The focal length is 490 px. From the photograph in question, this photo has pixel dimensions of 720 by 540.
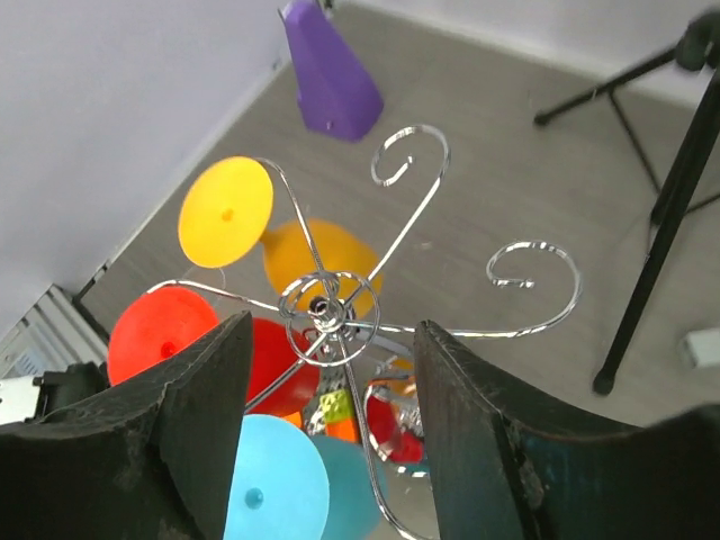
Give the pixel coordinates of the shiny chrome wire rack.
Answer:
[326, 307]

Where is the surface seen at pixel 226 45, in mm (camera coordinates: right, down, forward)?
(-235, -395, 844)

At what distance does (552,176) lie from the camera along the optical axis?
2.055 ft

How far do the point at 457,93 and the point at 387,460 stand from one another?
1.709 ft

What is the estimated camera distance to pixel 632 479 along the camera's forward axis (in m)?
0.04

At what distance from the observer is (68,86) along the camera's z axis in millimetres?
682

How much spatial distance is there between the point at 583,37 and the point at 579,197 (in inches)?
9.15

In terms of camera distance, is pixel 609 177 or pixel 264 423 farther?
pixel 609 177

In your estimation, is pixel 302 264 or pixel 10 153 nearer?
pixel 302 264

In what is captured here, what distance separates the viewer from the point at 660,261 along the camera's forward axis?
0.42 metres

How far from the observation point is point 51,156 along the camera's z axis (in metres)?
0.71

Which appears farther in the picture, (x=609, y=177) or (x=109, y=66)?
(x=109, y=66)

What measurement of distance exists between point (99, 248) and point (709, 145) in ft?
2.86

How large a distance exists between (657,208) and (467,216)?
0.21 metres

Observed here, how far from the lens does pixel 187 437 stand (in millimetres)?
84

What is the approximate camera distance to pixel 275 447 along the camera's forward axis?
0.23m

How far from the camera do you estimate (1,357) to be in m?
0.78

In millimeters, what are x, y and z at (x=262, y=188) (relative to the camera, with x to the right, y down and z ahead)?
(-60, -50, 299)
